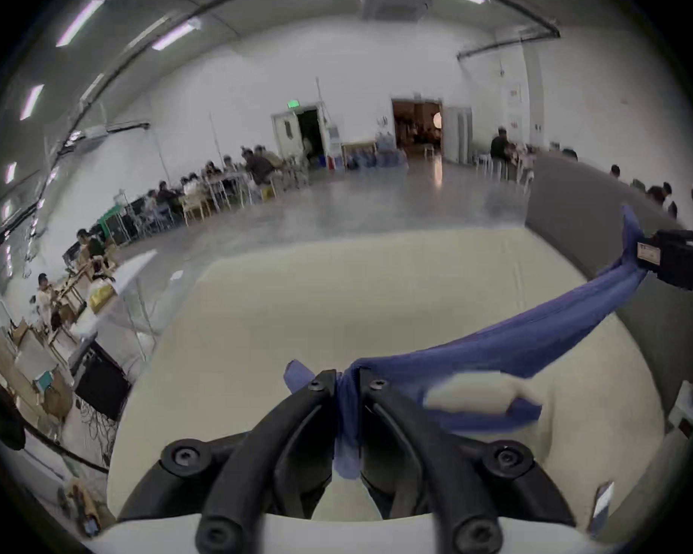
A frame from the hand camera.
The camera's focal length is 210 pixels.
Prompt: Who's closer to the camera, the point at (236, 390) or the point at (457, 230)?
Response: The point at (236, 390).

Prompt: Tell me how far into the scene the point at (331, 231) sits, measured from the camera. Measure in millimetres.
Response: Roughly 2516 mm.

Prompt: Range to the point at (444, 297)? Measure in millimetres.
Response: Roughly 689 mm.

Prompt: Using depth, how far is the point at (331, 231) from the point at (199, 320)? Measure in millimetres.
Response: Roughly 1952 mm.

Prompt: What's the camera depth reading for the point at (199, 320)? Measure in millimetres.
Response: Roughly 763 mm.

Prompt: Depth reading at the point at (370, 177)? Measure in millimetres.
Response: Roughly 4607 mm.

Prompt: what depth is the point at (461, 326) at
Measure in millimetres.
Response: Roughly 581 mm.

